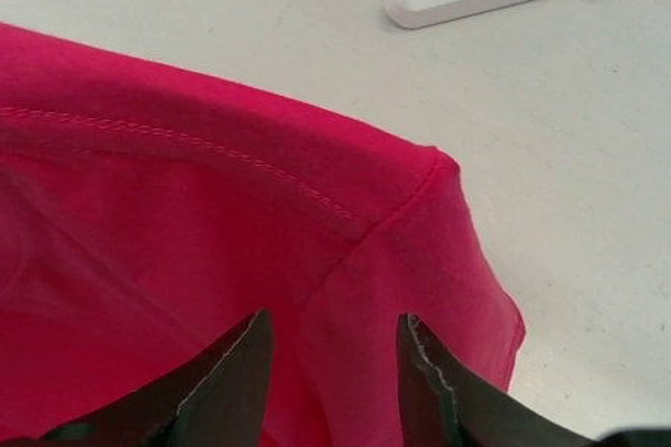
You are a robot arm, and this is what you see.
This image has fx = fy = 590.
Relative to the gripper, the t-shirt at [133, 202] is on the left.
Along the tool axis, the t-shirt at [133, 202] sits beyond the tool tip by 2.0cm.
